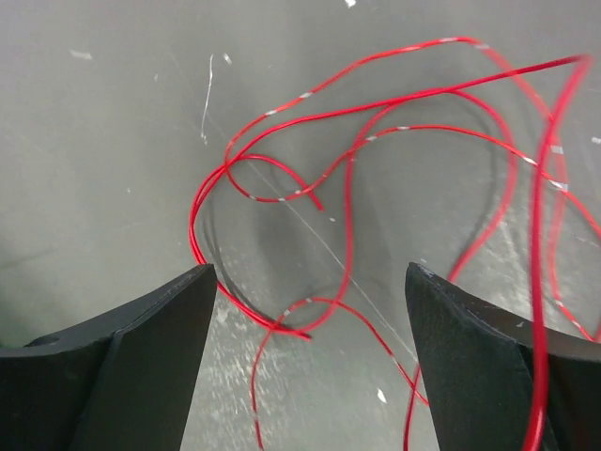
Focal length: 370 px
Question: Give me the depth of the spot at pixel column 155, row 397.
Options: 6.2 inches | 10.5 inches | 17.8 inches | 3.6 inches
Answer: 3.6 inches

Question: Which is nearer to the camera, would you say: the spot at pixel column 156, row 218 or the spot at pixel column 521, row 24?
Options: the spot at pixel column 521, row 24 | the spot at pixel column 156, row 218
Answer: the spot at pixel column 521, row 24

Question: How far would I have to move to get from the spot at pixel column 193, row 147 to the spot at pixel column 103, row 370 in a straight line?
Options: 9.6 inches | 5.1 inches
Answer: 5.1 inches

